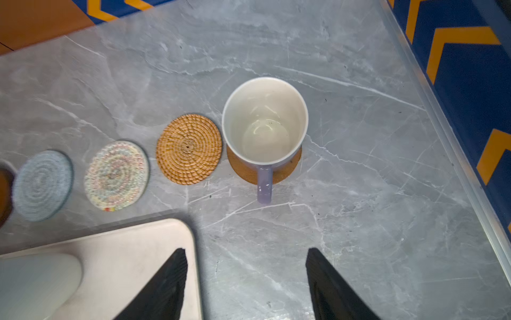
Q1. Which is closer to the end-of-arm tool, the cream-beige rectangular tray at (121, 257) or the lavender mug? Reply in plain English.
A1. My pick is the lavender mug.

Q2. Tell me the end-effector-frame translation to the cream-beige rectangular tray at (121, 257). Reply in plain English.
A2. Shift 0.182 m left, 0.152 m down and 0.109 m forward.

